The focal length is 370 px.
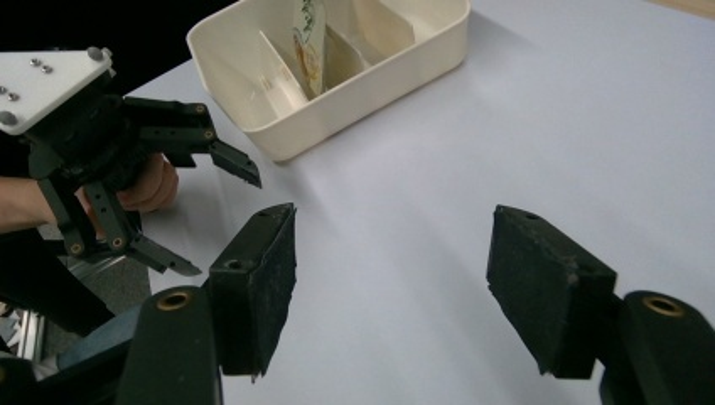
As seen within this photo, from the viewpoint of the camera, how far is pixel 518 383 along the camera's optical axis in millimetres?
190

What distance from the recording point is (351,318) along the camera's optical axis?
23.8 cm

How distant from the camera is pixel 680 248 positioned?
204mm

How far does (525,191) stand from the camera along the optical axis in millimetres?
253

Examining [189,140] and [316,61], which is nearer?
[189,140]

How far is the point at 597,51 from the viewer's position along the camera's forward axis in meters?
0.310

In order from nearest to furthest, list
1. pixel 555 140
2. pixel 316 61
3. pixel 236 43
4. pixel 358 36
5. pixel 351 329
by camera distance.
pixel 351 329 < pixel 555 140 < pixel 316 61 < pixel 236 43 < pixel 358 36

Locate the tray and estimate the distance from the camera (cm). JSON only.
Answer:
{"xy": [371, 71], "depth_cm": 30.0}

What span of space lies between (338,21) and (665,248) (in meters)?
0.355

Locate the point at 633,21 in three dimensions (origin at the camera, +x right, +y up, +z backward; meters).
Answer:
(0.243, 0.159, -0.320)

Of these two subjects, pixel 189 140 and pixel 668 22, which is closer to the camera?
pixel 189 140

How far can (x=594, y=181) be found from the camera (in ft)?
0.796

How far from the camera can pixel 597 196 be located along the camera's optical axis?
0.236m

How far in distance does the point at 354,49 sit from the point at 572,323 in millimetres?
282

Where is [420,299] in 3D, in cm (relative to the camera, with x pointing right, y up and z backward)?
(4.0, -6.1, -23.1)

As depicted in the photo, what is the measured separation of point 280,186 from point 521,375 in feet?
0.758

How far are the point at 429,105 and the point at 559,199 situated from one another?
142mm

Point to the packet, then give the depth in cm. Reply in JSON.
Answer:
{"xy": [311, 39], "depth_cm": 30.3}

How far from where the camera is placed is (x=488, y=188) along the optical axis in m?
0.263
